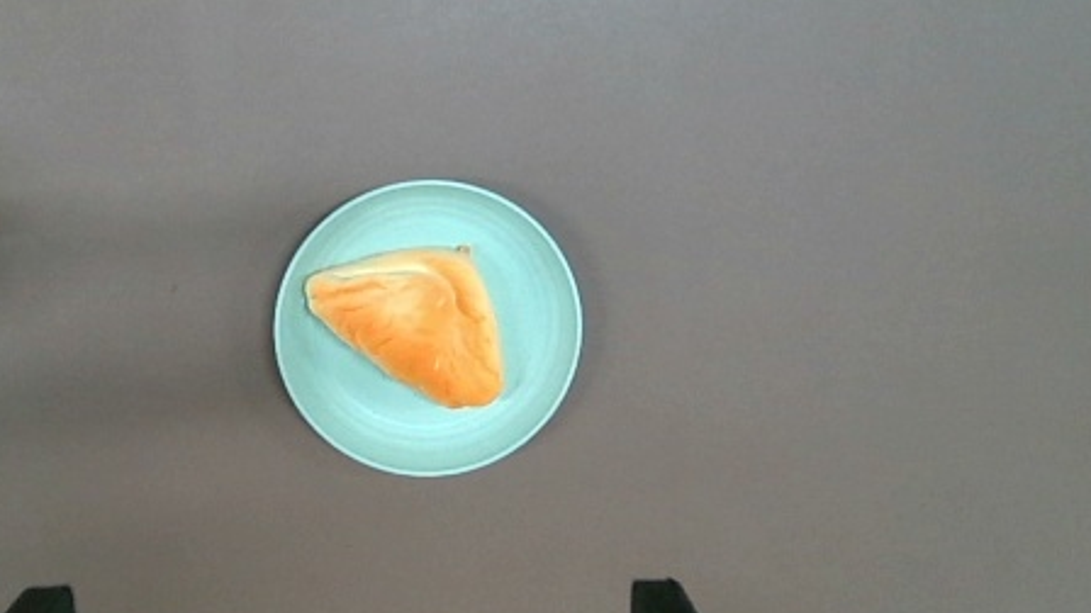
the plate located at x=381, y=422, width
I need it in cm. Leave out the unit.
20.1

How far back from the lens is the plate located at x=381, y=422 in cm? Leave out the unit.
63.0

